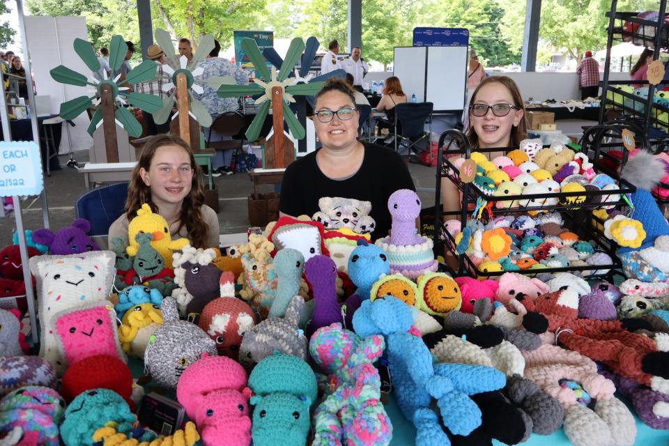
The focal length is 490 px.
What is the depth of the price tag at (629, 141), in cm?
123.5
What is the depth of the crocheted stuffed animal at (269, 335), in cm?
84.6
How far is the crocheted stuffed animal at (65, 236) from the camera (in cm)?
117.3
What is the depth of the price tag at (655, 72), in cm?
189.6
